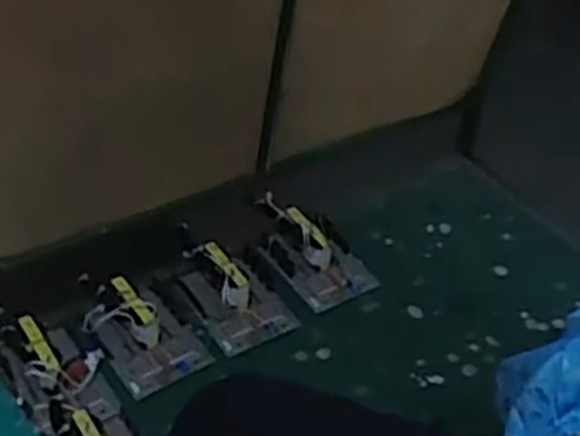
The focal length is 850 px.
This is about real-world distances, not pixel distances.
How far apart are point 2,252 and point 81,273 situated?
133 millimetres

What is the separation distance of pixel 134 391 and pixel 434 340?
39.7cm

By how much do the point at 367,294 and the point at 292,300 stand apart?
10.6 centimetres

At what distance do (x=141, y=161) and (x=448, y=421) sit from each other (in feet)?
1.988

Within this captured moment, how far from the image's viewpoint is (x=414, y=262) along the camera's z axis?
4.146 feet

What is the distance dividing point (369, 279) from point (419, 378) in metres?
0.181

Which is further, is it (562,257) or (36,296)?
(562,257)

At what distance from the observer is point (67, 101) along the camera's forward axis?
1.251m

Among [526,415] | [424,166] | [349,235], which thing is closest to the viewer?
[526,415]

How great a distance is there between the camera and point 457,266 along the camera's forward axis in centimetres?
124.2

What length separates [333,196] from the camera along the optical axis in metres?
1.427

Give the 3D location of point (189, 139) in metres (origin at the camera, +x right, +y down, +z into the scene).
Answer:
(-0.146, -0.113, 1.255)

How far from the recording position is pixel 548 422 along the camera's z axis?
347 millimetres

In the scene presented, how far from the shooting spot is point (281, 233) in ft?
4.087

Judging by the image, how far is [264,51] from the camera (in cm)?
103.8

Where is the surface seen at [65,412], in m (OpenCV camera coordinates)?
(-0.258, 0.224, 0.995)

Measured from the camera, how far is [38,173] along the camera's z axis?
1.358m

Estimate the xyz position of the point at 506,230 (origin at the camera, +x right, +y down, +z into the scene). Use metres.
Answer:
(0.344, 0.020, 1.337)

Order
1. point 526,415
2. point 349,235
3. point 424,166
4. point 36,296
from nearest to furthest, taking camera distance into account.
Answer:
1. point 526,415
2. point 36,296
3. point 349,235
4. point 424,166

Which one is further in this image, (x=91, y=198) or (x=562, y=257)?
(x=91, y=198)

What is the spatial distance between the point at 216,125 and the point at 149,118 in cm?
10.3

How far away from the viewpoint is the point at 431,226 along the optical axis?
4.415 feet
